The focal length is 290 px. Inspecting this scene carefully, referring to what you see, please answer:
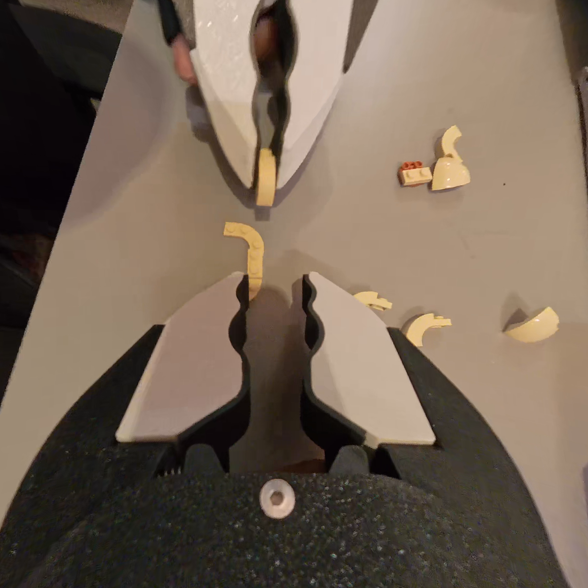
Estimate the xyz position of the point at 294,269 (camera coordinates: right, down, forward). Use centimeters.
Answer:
(-0.1, -1.3, 16.3)

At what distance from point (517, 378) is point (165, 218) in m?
0.206

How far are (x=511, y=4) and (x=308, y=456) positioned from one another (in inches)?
13.09

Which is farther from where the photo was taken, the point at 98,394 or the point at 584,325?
the point at 584,325

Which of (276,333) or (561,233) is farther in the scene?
(561,233)

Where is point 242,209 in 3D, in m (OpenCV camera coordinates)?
(-0.031, -0.049, 0.170)

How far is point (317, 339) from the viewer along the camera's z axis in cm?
9.8

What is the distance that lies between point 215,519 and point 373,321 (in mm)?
71

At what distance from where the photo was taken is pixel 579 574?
5.21 inches

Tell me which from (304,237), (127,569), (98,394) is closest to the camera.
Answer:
(127,569)

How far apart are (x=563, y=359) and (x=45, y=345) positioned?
266mm

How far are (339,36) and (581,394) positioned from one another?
20.1 cm

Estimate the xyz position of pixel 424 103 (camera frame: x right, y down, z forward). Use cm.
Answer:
(8.3, -12.3, 19.7)

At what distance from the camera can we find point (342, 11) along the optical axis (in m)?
0.121

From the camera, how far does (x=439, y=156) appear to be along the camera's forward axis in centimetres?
18.3

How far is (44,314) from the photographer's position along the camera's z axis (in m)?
0.147

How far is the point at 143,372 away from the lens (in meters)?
0.074

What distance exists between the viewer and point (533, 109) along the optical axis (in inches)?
7.86

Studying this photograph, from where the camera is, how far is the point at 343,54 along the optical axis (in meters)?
0.127

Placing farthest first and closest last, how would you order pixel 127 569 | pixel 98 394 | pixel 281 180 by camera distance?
pixel 281 180 > pixel 98 394 > pixel 127 569

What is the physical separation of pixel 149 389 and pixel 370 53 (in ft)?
0.815

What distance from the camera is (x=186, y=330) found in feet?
0.293

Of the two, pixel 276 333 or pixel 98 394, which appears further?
pixel 276 333
